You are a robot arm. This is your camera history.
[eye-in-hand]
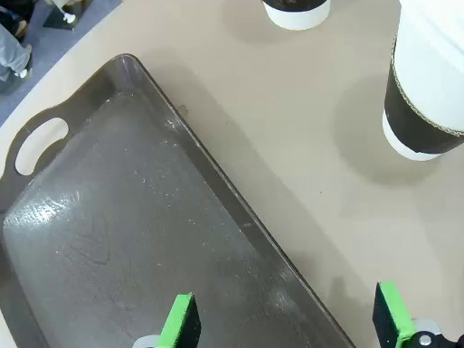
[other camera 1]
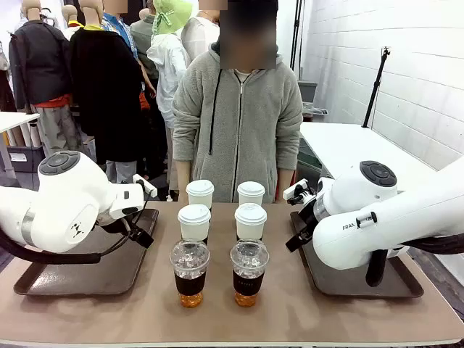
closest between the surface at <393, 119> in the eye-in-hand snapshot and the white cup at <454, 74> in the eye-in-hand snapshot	white cup at <454, 74> in the eye-in-hand snapshot
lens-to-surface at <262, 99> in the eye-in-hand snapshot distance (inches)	11
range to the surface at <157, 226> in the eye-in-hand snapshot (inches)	11
